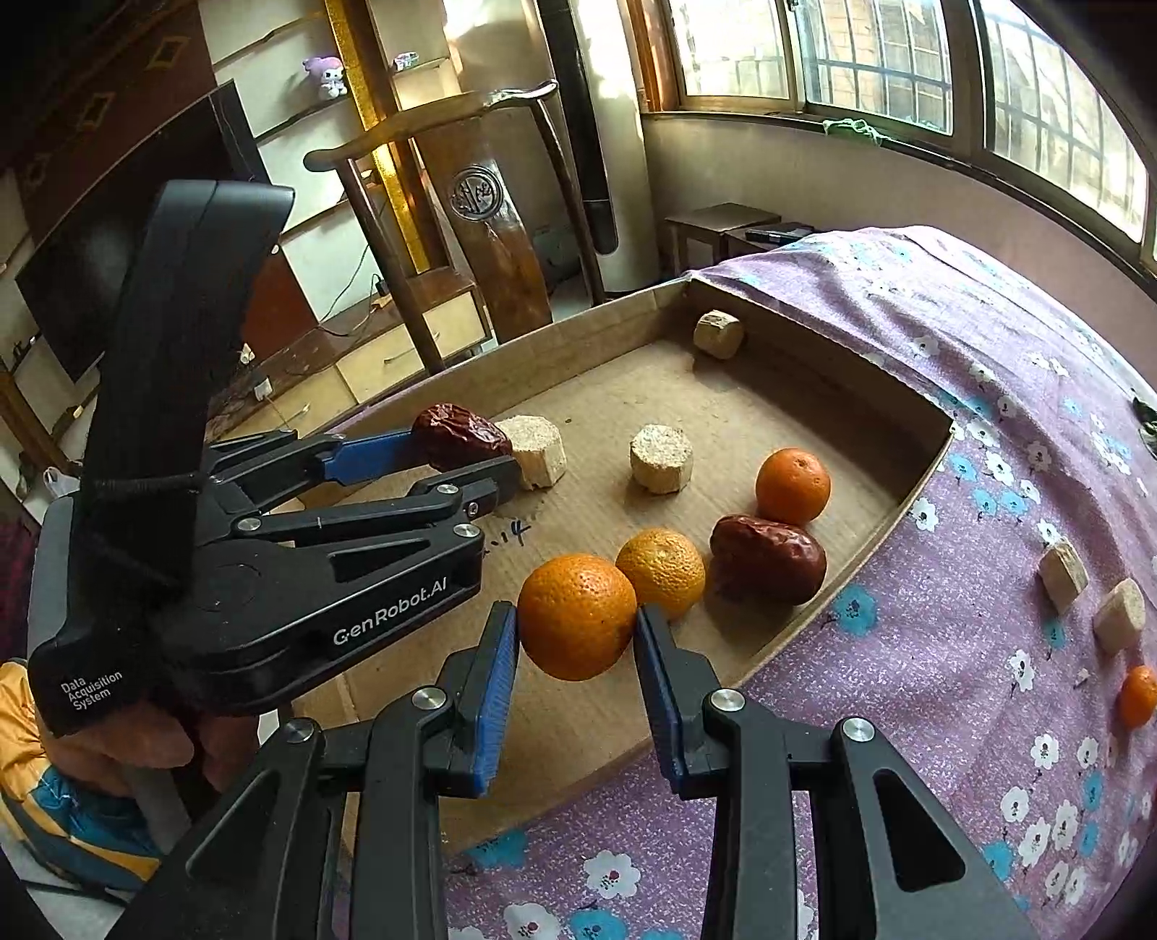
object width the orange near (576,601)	0.03m.
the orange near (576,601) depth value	0.11m.
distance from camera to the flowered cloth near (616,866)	0.11m.
